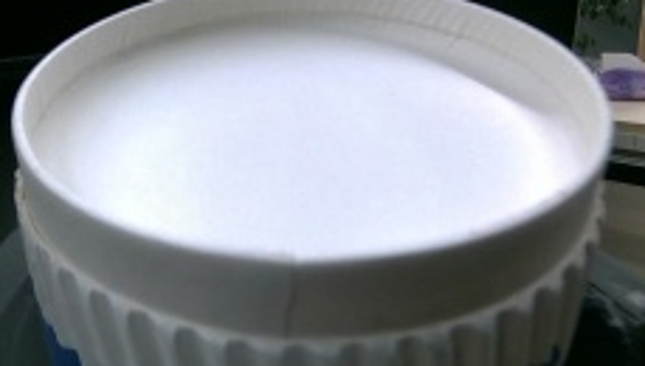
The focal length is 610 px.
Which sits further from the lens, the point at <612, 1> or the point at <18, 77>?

the point at <612, 1>

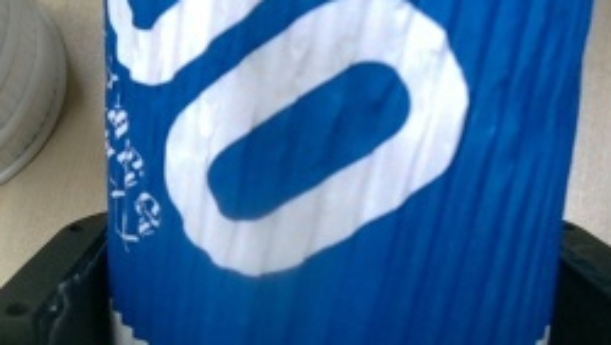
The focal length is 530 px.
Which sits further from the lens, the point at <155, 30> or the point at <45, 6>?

the point at <45, 6>

